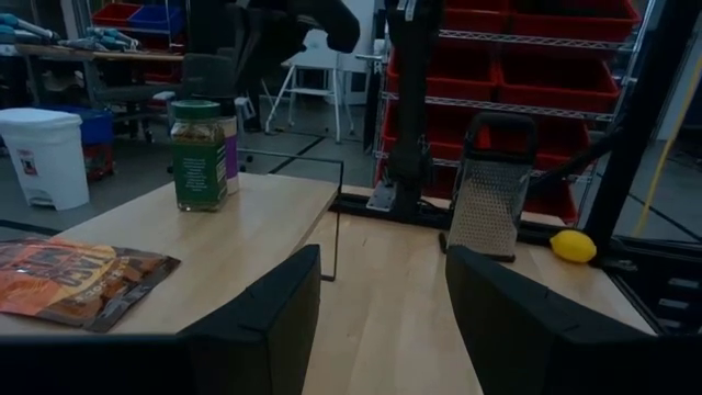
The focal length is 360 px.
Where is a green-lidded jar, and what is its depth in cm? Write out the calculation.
Position in the image: (199, 131)
Opposite edges: (195, 100), (202, 210)
Apparent size = √((202 − 195)² + (210 − 100)²) = 110 px
Actual size ≈ 11.2 cm
Distance = focal length × actual size ÷ apparent size = 360 × 11.2 ÷ 110 = 36.7 cm
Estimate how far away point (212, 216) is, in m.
0.361
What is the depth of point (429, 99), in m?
1.971
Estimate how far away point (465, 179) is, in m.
0.590
